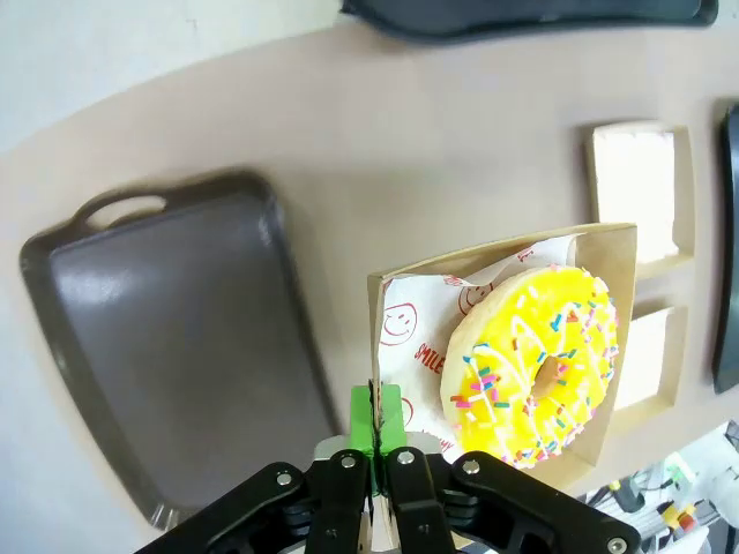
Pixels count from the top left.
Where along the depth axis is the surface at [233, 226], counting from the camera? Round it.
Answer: 34cm
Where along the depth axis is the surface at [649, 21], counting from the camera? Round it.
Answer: 30cm
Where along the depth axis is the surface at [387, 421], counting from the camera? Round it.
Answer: 12cm
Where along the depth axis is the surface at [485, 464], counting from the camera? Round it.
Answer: 9cm
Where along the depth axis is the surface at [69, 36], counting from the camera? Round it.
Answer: 28cm
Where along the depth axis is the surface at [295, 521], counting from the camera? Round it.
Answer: 9cm
